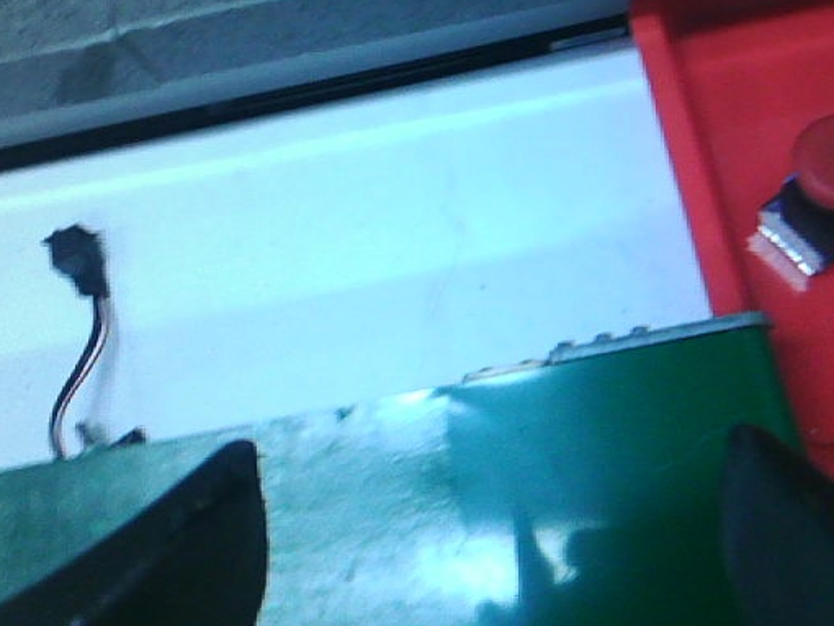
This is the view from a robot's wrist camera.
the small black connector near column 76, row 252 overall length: 3.5 centimeters
